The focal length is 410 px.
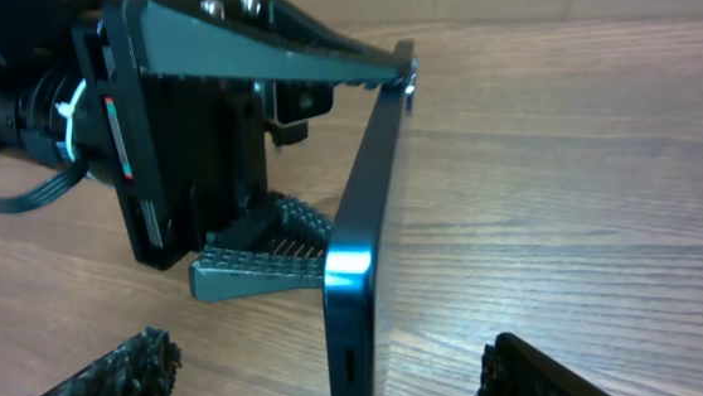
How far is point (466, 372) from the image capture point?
34.5 cm

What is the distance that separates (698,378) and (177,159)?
1.282ft

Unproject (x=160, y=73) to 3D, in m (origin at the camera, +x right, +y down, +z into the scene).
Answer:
(-0.058, -0.037, 0.121)

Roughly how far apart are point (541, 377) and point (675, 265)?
360 mm

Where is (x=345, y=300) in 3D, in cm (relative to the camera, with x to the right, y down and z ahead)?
(-0.1, 1.6, 6.4)

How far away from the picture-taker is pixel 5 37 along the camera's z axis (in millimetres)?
143

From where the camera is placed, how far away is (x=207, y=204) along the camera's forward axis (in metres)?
0.17

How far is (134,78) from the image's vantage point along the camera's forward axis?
0.399 feet

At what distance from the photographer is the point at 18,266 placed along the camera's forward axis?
0.50 m

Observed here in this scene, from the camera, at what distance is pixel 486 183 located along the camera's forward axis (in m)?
0.41

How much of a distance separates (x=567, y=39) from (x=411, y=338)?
14.60 inches

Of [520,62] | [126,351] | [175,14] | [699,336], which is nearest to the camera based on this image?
[126,351]

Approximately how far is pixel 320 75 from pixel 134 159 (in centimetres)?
7.3

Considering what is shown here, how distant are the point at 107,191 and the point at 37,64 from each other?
0.41 m

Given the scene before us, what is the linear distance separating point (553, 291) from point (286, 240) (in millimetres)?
272

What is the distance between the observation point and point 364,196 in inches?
2.92

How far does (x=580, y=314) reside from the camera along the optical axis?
0.34 meters

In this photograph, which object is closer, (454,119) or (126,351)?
(126,351)

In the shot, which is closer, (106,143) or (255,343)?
(106,143)

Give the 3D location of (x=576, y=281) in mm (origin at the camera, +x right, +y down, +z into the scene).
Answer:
(194, 72, 357)

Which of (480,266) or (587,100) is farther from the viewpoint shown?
(587,100)

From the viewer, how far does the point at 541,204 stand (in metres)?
0.39

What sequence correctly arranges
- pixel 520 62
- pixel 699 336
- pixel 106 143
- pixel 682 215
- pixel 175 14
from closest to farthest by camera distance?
1. pixel 175 14
2. pixel 106 143
3. pixel 699 336
4. pixel 682 215
5. pixel 520 62
